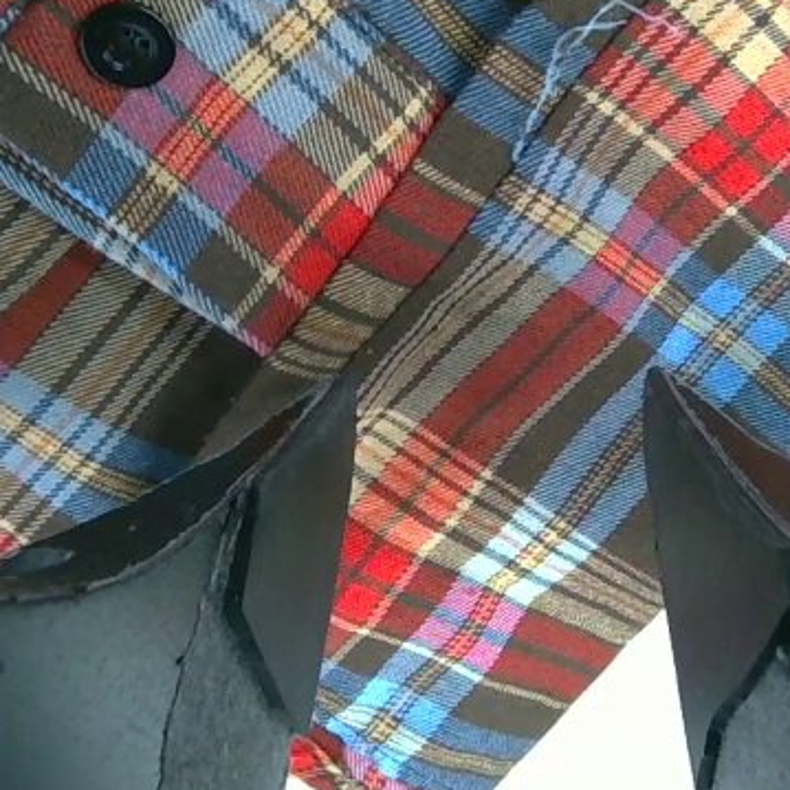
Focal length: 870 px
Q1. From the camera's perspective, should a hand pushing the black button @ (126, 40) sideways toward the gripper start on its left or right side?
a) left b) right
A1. a)

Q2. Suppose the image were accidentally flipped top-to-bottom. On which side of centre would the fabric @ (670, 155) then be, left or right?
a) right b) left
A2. a)

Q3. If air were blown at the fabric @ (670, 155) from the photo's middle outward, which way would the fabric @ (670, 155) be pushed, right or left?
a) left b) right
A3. b)

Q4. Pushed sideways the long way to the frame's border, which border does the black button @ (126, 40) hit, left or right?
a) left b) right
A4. b)

